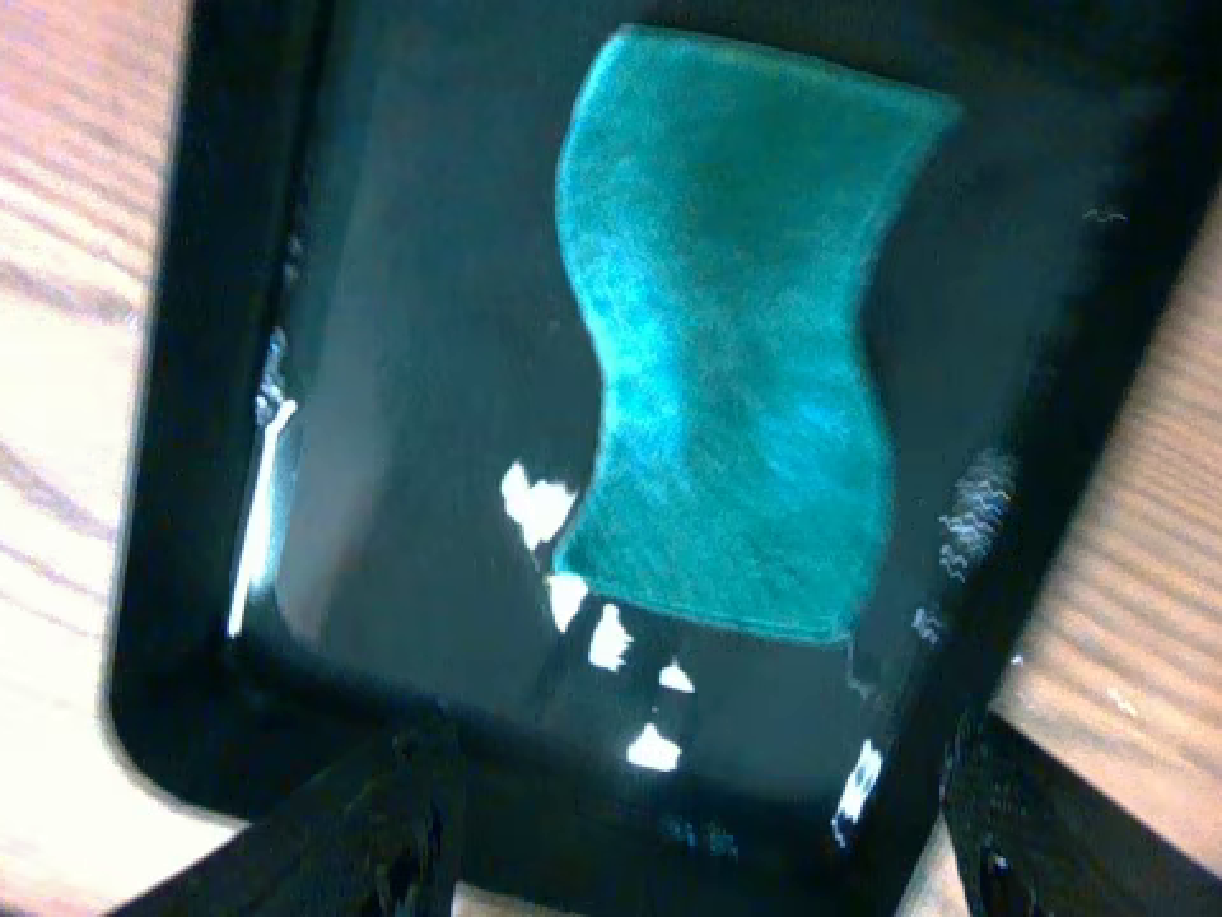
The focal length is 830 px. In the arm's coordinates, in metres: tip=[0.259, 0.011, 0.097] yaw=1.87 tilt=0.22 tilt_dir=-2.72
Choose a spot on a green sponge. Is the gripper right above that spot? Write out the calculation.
Green sponge: at (744, 149)
Where the gripper would land: (712, 490)
Offset right in the picture ≈ 0.006 m
Offset up in the picture ≈ 0.078 m
Picture right, in the arm's axes = (cos(yaw), sin(yaw)) = (cos(1.87), sin(1.87)) = (-0.295, 0.956)
Picture up, in the arm's axes = (-sin(yaw), cos(yaw)) = (-0.956, -0.295)
Move = offset right * picture right + offset up * picture up = 0.006 * (-0.295, 0.956) + 0.078 * (-0.956, -0.295) = (-0.076, -0.017) m
Target = tip + move = (0.259, 0.011) + (-0.076, -0.017) = (0.183, -0.006) m
Distance to move = sqrt((-0.076)^2 + (-0.017)^2) = 0.078 m
Lined up (within 0.02 m)? 0.078 >= 0.02, so no
